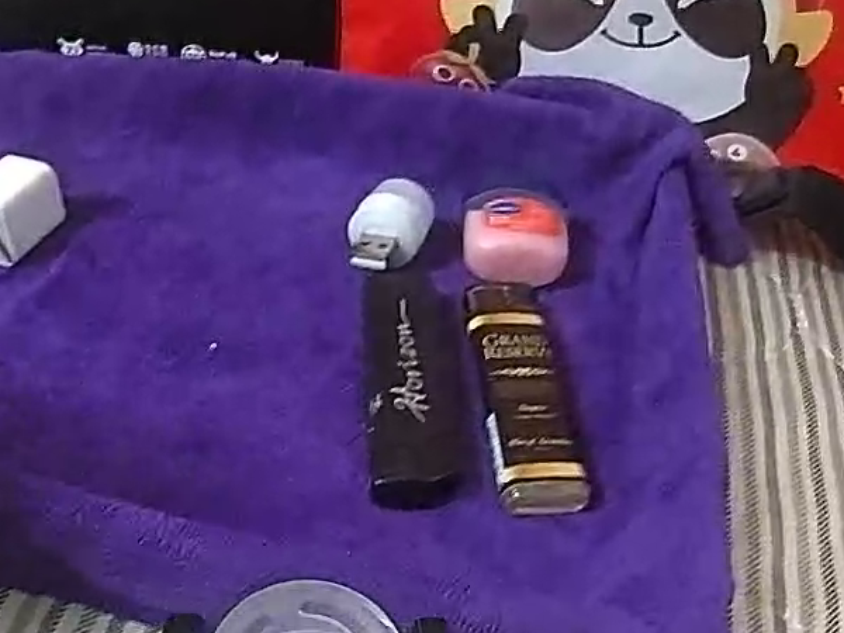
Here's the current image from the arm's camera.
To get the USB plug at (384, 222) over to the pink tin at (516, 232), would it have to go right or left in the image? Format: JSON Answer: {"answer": "right"}
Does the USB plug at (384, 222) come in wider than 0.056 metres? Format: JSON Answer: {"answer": false}
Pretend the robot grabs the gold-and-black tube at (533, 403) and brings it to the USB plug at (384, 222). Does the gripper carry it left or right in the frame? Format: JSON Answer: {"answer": "left"}
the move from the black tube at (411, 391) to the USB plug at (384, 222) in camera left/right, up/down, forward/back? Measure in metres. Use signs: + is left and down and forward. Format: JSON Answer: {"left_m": 0.003, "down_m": -0.054, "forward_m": 0.040}
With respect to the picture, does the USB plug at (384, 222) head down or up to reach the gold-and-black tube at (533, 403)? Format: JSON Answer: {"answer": "down"}
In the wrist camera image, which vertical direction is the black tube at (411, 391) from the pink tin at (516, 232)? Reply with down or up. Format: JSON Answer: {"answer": "down"}
